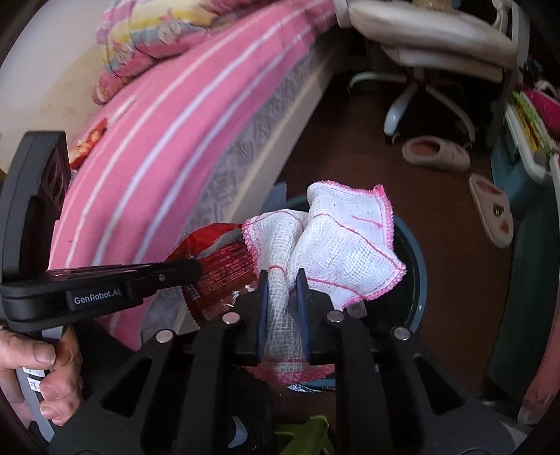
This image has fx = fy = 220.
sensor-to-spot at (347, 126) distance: 29.5 inches.
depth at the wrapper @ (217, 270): 6.5 inches.
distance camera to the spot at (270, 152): 18.6 inches.
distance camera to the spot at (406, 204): 22.0 inches.
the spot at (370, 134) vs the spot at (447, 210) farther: The spot at (370, 134).
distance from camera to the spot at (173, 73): 12.6 inches.
